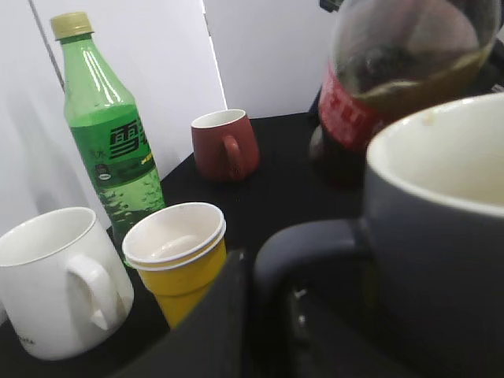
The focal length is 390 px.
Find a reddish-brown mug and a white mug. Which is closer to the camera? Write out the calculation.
Reddish-brown mug: at (226, 143), depth: about 50.2 cm
White mug: at (59, 276), depth: about 27.8 cm
Depths: 27.8 < 50.2
Answer: white mug
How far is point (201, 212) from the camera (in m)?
0.303
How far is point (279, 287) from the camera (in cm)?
8.8
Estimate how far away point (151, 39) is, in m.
0.596
